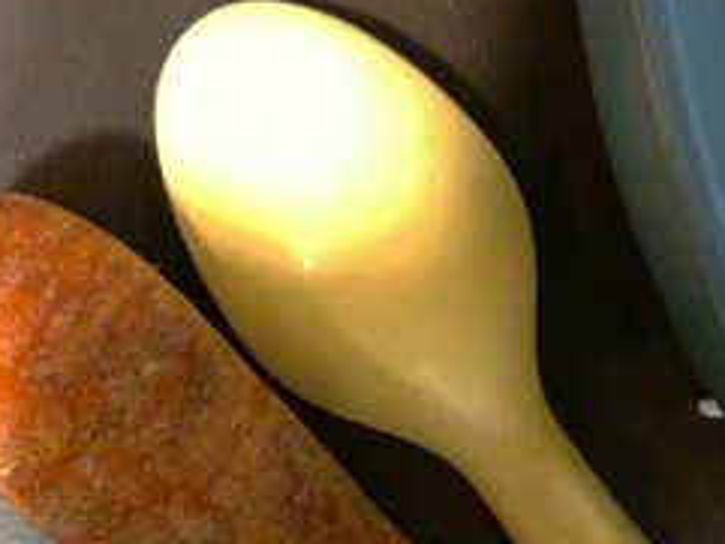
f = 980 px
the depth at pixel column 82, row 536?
The camera sees pixel column 82, row 536 at a depth of 0.084 m.
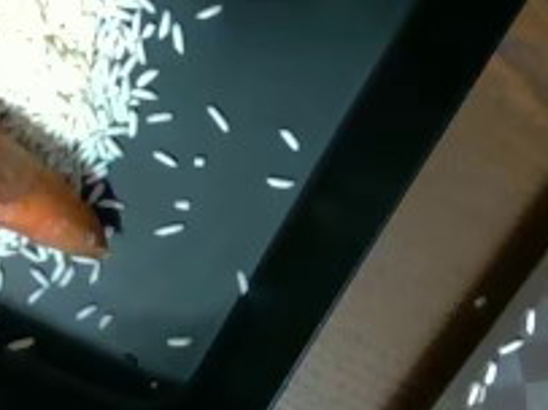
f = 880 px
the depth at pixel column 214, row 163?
The camera sees pixel column 214, row 163 at a depth of 0.217 m.
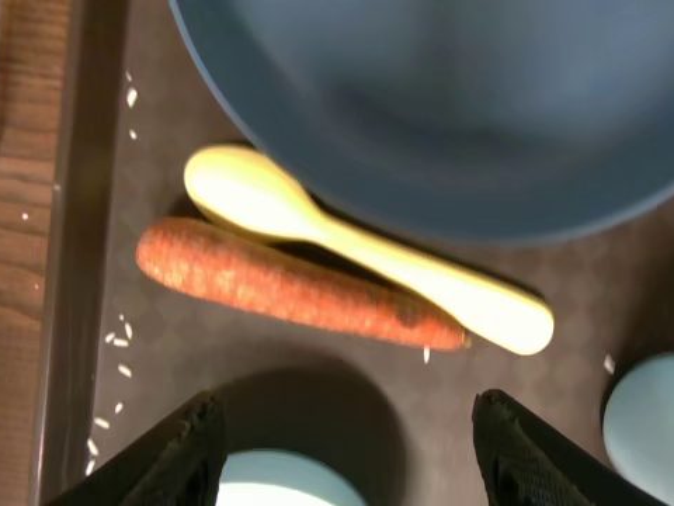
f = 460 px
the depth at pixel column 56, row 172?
The camera sees pixel column 56, row 172 at a depth of 0.174 m.
